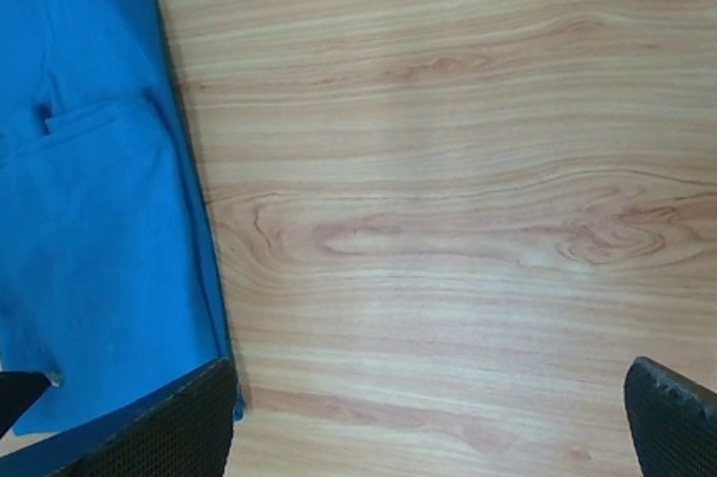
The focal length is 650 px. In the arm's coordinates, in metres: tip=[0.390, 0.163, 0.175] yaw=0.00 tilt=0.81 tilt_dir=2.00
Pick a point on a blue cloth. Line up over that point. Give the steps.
Blue cloth: at (81, 191)
Spot straight below the gripper: (577, 286)
Offset right in the image ≈ -0.287 m
Offset up in the image ≈ 0.045 m
Image right, in the arm's axes = (cos(yaw), sin(yaw)) = (cos(0.00), sin(0.00)) = (1.000, 0.000)
Image up, in the arm's axes = (-sin(yaw), cos(yaw)) = (0.000, 1.000)
Move = offset right × image right + offset up × image up = -0.287 × (1.000, 0.000) + 0.045 × (0.000, 1.000) = (-0.287, 0.045) m
Goal = tip + move = (0.390, 0.163) + (-0.287, 0.045) = (0.103, 0.208) m
Distance to move = √((-0.287)² + 0.045²) = 0.291 m
Lined up before moving (within 0.02 m)? 0.291 ≥ 0.02, so no
